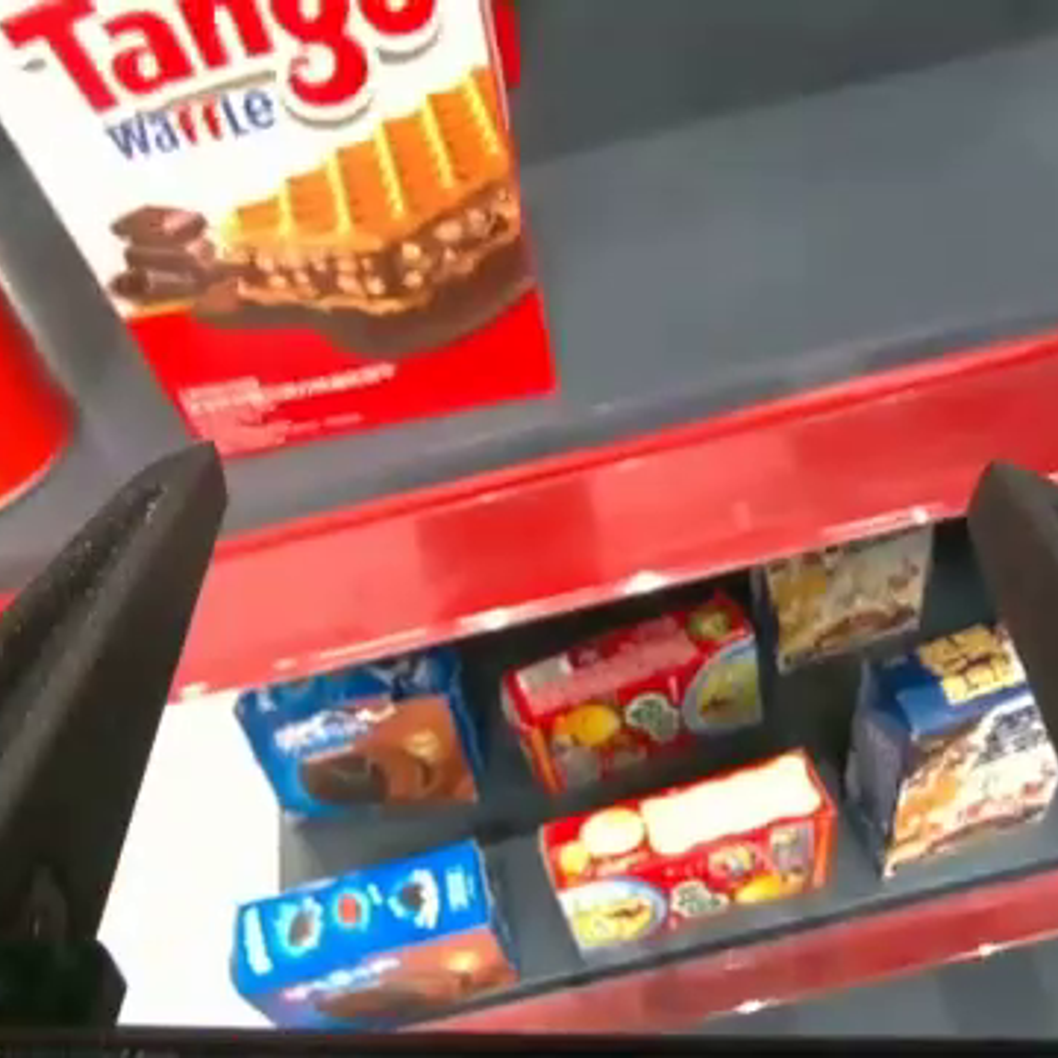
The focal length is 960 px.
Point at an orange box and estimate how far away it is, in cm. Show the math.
Pixel: (692, 850)
Edge pixels: (557, 892), (833, 811)
Size in pixels = √((833 − 557)² + (892 − 811)²) = 288 px
True size ≈ 13.9 cm
Depth = focal length × true size / size in pixels = 960 × 13.9 / 288 = 46.3 cm
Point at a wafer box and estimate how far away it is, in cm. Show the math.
Pixel: (263, 136)
Edge pixels: (70, 231), (511, 156)
Size in pixels = √((511 − 70)² + (231 − 156)²) = 447 px
True size ≈ 9.0 cm
Depth = focal length × true size / size in pixels = 960 × 9.0 / 447 = 19.3 cm
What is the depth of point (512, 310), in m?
0.217
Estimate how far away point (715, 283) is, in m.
0.253
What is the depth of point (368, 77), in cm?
17.5
